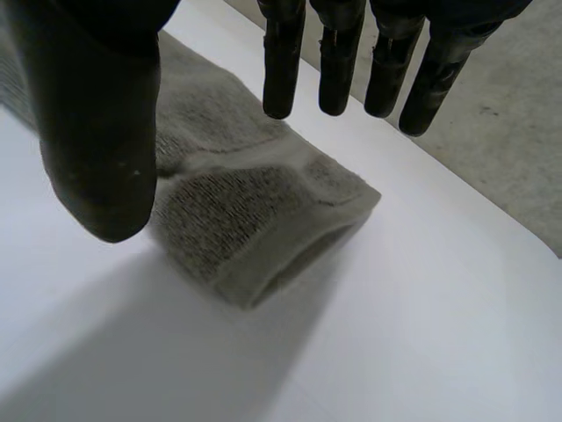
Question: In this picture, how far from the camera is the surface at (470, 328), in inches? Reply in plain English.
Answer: In this image, the depth of the surface at (470, 328) is roughly 13.7 in.

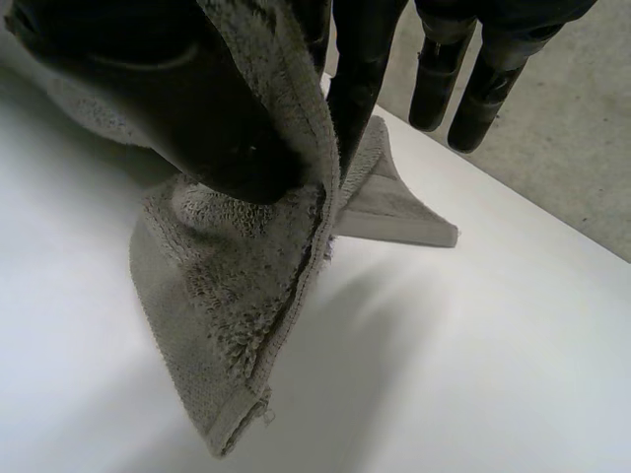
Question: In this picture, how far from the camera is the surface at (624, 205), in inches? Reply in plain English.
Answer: In this image, the depth of the surface at (624, 205) is roughly 20.4 in.

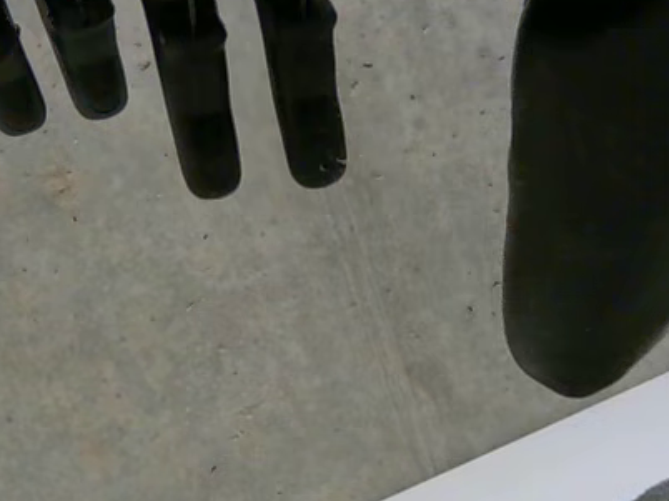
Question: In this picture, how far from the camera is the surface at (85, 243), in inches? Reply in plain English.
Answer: In this image, the depth of the surface at (85, 243) is roughly 23.9 in.

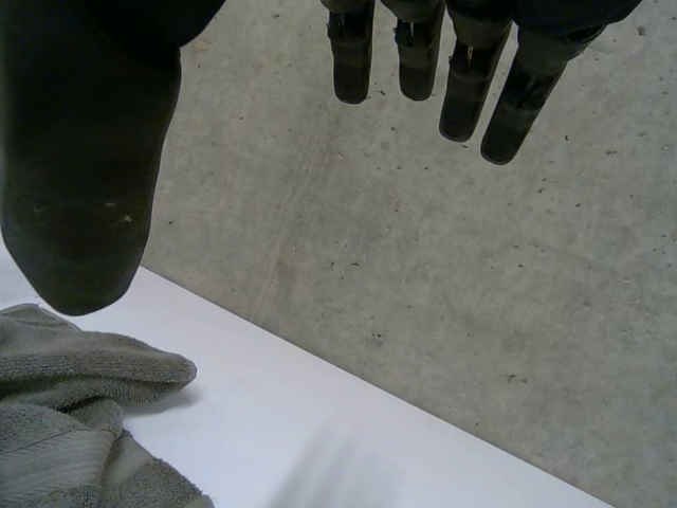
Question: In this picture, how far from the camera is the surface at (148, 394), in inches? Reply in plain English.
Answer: In this image, the depth of the surface at (148, 394) is roughly 16.3 in.

